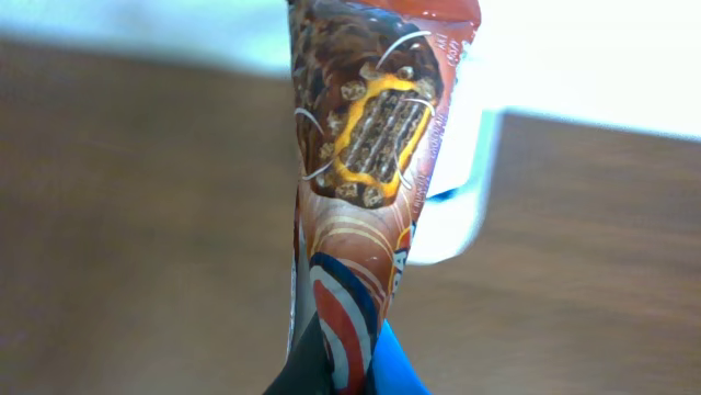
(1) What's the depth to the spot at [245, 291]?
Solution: 24.7 centimetres.
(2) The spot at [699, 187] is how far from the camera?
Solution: 26.8 centimetres.
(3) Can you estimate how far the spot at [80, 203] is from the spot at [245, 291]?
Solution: 14.9 centimetres.
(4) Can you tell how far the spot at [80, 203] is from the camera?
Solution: 27.0 centimetres.
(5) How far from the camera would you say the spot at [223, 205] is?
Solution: 26.8 centimetres.
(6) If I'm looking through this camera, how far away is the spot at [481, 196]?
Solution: 26.7 centimetres.
